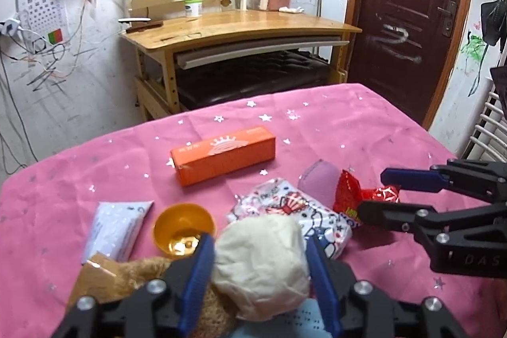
Looking at the picture, what's the actual width of the orange box near column 207, row 159? In mm, please.
Answer: About 33 mm across.
Say how far the orange box near column 207, row 159 is from the wrapper near column 276, row 196. In mm, please.
Answer: ~64 mm
